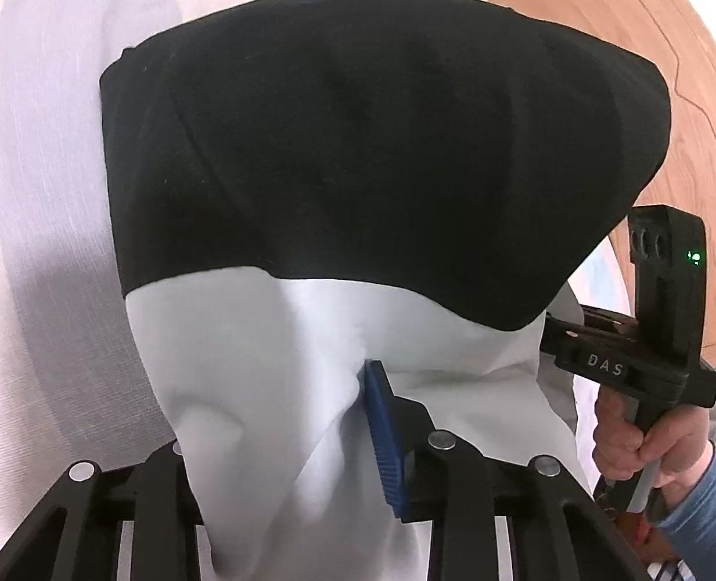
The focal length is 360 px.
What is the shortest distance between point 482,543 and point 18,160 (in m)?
0.235

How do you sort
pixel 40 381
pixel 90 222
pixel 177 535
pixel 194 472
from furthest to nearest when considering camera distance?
1. pixel 90 222
2. pixel 40 381
3. pixel 194 472
4. pixel 177 535

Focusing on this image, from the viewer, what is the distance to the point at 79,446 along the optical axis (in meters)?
0.108

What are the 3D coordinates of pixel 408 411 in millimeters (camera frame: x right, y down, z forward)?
(15, 34, 97)

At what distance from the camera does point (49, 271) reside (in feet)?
0.382

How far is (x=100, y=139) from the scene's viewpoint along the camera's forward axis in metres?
0.146

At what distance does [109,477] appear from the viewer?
0.200 ft

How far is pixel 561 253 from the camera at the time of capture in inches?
4.50

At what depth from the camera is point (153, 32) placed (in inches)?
6.88

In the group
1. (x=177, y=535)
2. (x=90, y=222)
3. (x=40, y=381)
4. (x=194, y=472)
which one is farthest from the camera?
(x=90, y=222)

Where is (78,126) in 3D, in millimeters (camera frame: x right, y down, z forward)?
(-152, -94, 137)

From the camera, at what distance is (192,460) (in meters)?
0.072

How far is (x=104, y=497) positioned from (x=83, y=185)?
0.507 feet

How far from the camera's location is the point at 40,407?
101mm

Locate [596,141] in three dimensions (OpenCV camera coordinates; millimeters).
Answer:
(87, -52, 98)

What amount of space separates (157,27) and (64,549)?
29.7 centimetres

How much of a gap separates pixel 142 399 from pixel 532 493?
0.153m

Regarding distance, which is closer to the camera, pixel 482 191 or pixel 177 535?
pixel 177 535

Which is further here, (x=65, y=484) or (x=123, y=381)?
(x=123, y=381)

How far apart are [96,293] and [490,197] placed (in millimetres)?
167

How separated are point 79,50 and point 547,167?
0.890 feet

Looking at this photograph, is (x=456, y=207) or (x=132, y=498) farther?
(x=456, y=207)

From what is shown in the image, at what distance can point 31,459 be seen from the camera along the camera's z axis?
90 mm
